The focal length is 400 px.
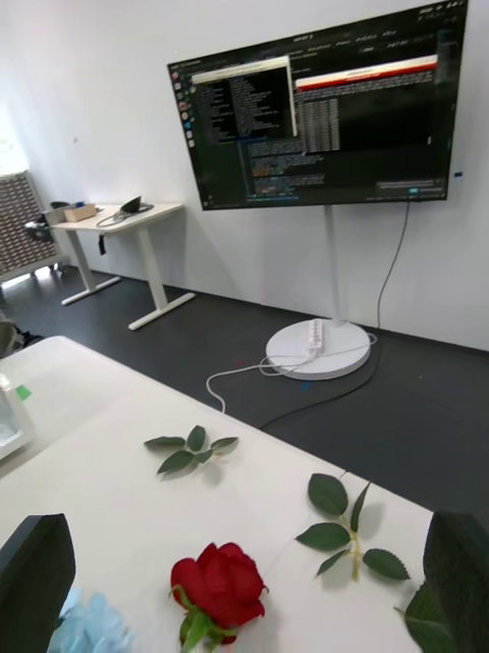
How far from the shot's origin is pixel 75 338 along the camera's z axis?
281.0 centimetres

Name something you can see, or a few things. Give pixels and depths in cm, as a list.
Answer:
- blue flower (89,629): 33.3 cm
- red flower (219,587): 36.0 cm

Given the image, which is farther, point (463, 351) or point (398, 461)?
point (463, 351)

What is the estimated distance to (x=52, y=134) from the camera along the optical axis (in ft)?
10.672

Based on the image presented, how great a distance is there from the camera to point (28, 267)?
4.141 m

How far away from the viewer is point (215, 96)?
5.407 feet

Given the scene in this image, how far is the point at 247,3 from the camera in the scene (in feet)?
5.750

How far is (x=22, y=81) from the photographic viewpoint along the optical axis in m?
3.144

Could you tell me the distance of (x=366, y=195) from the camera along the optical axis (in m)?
1.653

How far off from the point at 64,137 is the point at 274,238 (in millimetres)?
2069

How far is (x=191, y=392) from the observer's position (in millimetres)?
2018

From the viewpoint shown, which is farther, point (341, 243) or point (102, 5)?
point (102, 5)

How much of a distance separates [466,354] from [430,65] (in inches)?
48.31

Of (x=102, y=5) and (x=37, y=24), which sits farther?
(x=37, y=24)

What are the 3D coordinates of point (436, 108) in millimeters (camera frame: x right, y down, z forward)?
(684, -762, 1376)

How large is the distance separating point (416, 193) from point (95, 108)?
7.533 ft

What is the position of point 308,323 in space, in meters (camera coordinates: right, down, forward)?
(0.392, -0.023, 2.293)

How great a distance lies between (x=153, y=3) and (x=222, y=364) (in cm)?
191.5
